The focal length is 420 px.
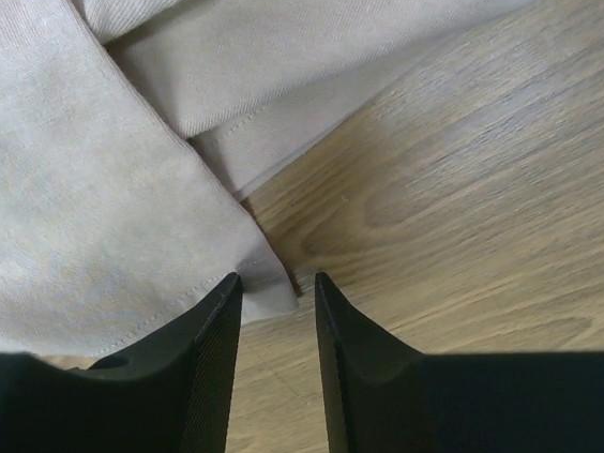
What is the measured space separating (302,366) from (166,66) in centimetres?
12.3

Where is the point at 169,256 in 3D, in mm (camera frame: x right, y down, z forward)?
(-46, 10, 144)

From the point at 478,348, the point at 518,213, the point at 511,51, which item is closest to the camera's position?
the point at 511,51

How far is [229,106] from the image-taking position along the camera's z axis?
0.385 feet

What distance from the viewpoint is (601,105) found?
0.386 feet

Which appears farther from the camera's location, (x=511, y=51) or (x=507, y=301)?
(x=507, y=301)

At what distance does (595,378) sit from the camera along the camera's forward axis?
0.03 meters

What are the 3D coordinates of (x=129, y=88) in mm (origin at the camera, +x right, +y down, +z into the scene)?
(-48, -38, 115)

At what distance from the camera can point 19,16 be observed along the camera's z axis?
4.26 inches

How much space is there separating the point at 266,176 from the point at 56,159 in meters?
0.06

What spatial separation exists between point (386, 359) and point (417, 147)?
72 mm

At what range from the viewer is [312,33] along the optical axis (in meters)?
0.11

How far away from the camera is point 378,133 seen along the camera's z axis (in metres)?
0.13

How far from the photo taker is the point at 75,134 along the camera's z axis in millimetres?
122

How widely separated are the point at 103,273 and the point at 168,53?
80mm

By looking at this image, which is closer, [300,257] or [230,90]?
[230,90]

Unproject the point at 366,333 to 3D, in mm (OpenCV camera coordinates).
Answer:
(14, 23, 92)

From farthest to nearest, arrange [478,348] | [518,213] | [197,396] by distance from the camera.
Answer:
1. [478,348]
2. [518,213]
3. [197,396]

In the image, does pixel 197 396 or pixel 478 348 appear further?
pixel 478 348

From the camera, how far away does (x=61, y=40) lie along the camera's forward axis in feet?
0.36

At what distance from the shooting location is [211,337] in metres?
0.09

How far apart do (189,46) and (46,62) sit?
0.129 ft

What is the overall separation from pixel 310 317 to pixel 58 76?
0.373ft
